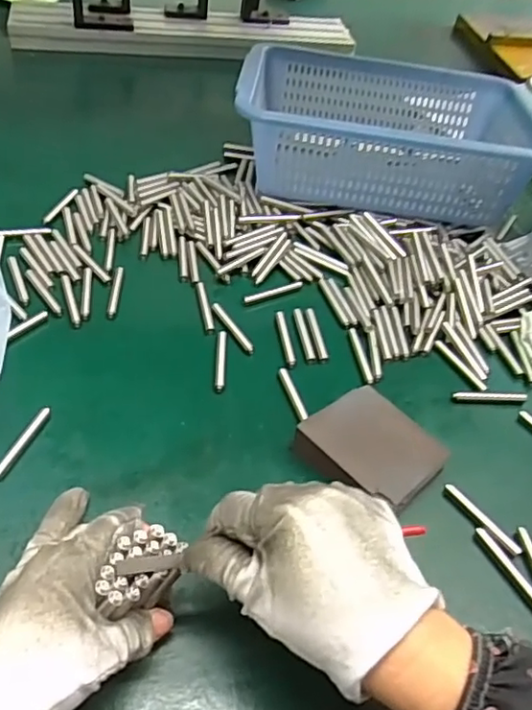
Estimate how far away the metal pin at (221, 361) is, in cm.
46.3
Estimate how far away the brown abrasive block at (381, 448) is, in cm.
40.6
